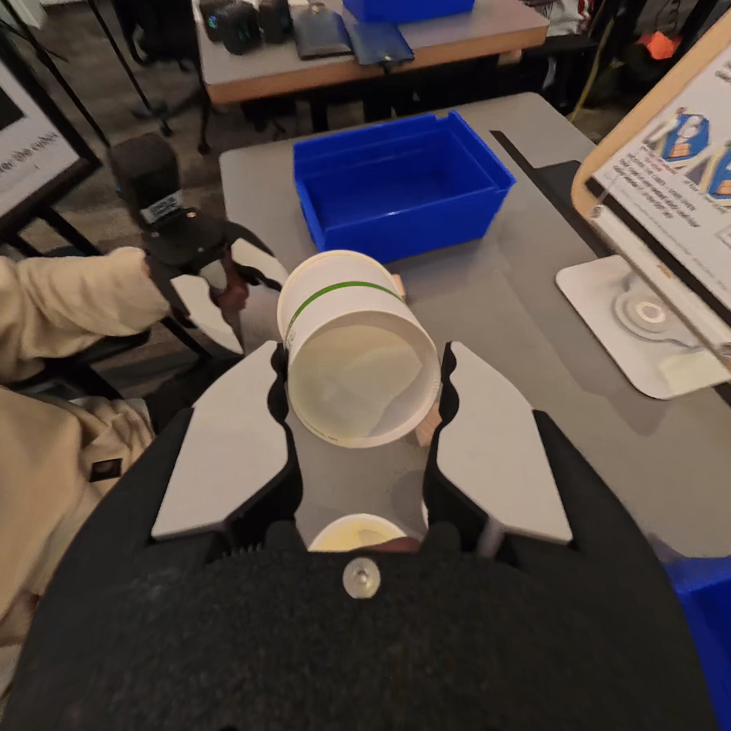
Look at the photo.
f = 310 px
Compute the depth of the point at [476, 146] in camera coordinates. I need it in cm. 48.6 cm
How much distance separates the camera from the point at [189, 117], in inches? 84.9 in
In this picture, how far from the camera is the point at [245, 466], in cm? 7.2 cm
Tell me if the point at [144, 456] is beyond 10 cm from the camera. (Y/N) N
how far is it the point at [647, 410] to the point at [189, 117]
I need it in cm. 298.8 cm
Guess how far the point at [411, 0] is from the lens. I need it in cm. 66.5 cm
